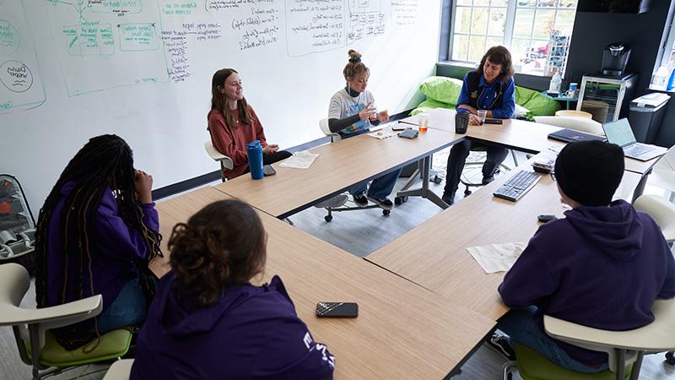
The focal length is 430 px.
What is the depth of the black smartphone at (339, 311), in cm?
140.1
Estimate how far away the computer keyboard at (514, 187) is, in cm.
233.7
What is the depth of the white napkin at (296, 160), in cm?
277.0
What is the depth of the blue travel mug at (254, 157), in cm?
244.9
